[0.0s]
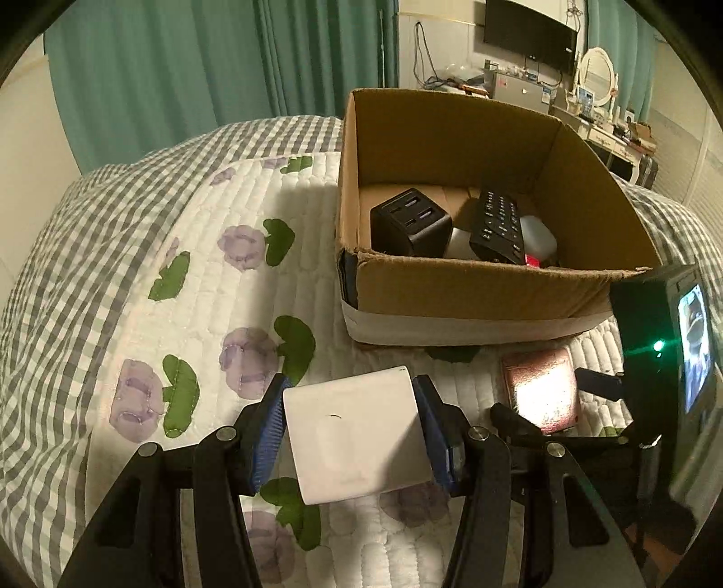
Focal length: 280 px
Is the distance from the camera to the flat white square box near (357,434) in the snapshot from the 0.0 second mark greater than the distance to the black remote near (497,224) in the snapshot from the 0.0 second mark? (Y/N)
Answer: N
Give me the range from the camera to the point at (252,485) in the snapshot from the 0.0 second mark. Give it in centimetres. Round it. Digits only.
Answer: 6
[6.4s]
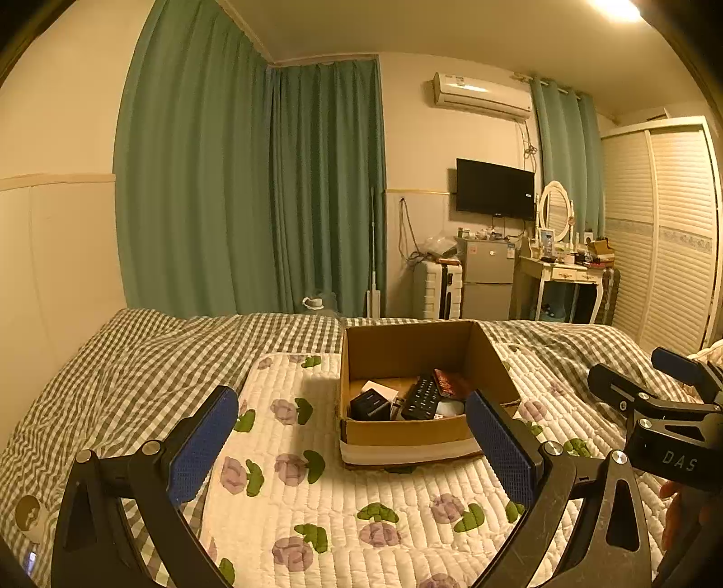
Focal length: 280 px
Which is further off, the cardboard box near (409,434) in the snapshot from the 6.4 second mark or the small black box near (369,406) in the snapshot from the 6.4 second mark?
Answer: small black box
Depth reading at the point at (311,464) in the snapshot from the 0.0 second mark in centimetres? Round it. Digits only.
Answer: 9
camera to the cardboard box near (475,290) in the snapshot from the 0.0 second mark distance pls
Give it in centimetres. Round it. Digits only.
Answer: 11
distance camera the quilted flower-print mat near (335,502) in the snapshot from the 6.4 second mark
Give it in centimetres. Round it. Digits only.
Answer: 27
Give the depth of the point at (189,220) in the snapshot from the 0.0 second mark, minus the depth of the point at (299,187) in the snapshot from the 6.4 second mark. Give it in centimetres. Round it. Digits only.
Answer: -190
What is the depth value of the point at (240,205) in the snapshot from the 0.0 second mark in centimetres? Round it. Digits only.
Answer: 24
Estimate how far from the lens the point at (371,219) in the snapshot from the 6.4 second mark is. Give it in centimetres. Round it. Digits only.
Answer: 218
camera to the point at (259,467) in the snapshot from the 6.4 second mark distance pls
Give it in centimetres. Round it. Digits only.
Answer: 28
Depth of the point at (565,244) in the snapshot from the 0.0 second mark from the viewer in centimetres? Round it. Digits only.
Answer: 21
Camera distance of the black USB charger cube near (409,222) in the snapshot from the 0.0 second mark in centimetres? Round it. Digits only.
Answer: 16
